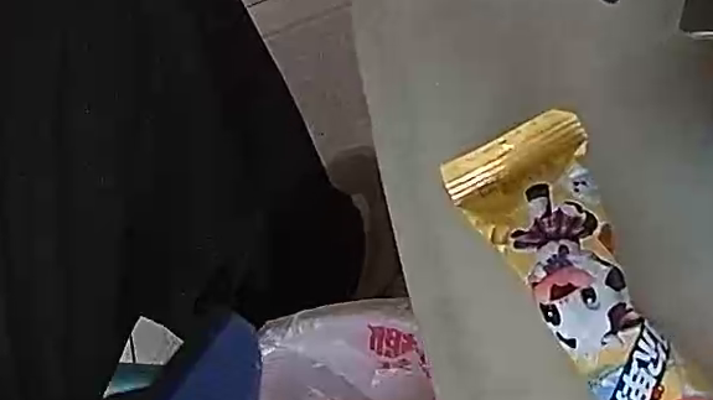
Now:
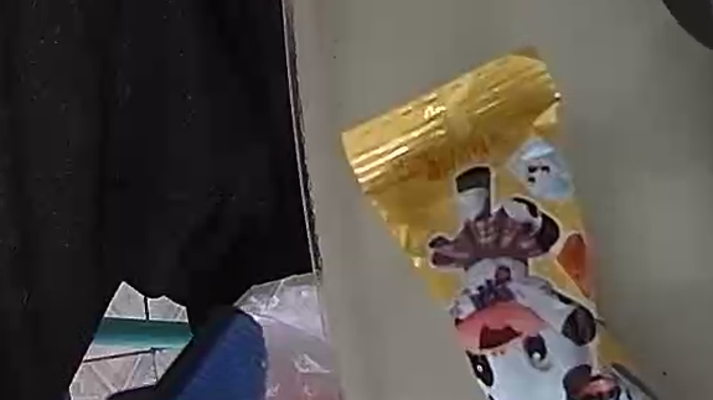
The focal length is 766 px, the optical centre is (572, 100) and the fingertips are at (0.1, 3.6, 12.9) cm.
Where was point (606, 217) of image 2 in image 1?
[622, 207]
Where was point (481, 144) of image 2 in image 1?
[539, 169]
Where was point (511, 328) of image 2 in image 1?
[571, 284]
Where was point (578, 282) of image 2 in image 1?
[611, 252]
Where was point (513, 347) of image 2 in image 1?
[574, 296]
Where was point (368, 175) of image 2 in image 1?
[461, 193]
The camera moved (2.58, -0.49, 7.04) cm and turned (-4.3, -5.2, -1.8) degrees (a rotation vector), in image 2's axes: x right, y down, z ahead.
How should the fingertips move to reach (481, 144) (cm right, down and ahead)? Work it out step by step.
Same point in image 1: (539, 169)
Lens distortion: small
With the camera's turn undone = (539, 169) rotated by (4.3, 5.2, 1.8) degrees = (607, 111)
Disparity in x = 607 - 481 = 126 px
Pixels from centre = 607 - 572 = 35 px
Depth = (focal length * move right - pixels from centre * move ahead) / disparity = (766 * 2.58 - 35 * 7.04) / 126 = (1976.28 - 246.4) / 126 = 1729.88 / 126 = 13.7 cm
Right of the camera = (x - centre x) * depth / focal length = (481 - 572) * 13.7 / 766 = -1.6 cm
Down from the camera = (y - centre y) * depth / focal length = (144 - 100) * 13.7 / 766 = 0.8 cm
Offset = (right, down, depth) - fingertips = (-1.6, 0.8, 13.7) - (0.1, 3.6, 12.9) = (-1.7, -2.8, 0.8) cm
Between the fingers? no
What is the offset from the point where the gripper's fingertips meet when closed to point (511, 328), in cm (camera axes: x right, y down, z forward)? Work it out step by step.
Same point in image 1: (571, 284)
Lens distortion: small
With the camera's turn undone = (571, 284) rotated by (4.3, 5.2, 1.8) degrees = (635, 226)
Disparity in x = 635 - 511 = 124 px
Pixels from centre = 635 - 572 = 63 px
Depth = (focal length * move right - pixels from centre * move ahead) / disparity = (766 * 2.58 - 63 * 7.04) / 124 = (1976.28 - 443.52) / 124 = 1532.76 / 124 = 12.4 cm
Right of the camera = (x - centre x) * depth / focal length = (511 - 572) * 12.4 / 766 = -1.0 cm
Down from the camera = (y - centre y) * depth / focal length = (328 - 100) * 12.4 / 766 = 3.7 cm
Offset = (right, down, depth) - fingertips = (-1.0, 3.7, 12.4) - (0.1, 3.6, 12.9) = (-1.1, 0.1, -0.5) cm
Between the fingers? yes
